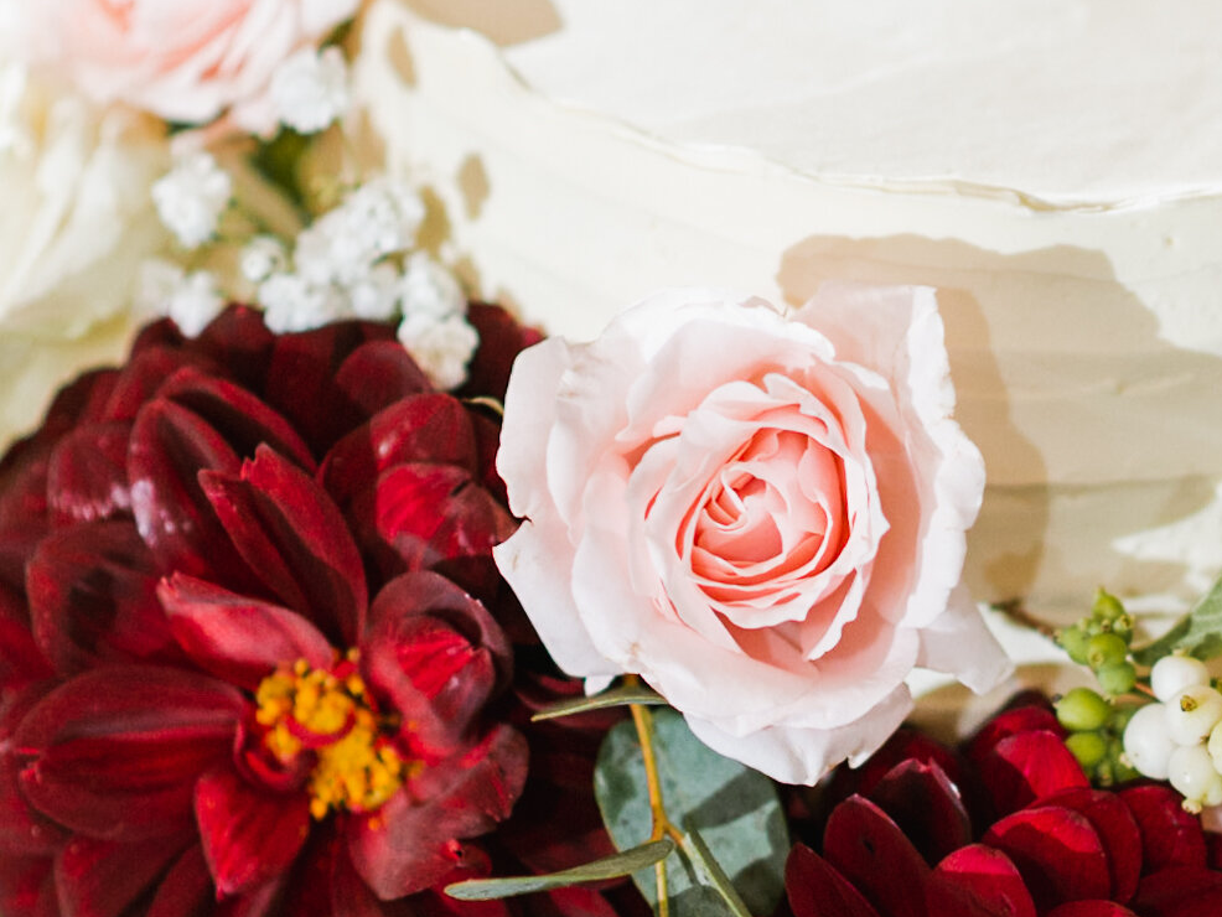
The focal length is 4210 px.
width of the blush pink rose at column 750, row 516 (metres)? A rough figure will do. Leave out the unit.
0.06
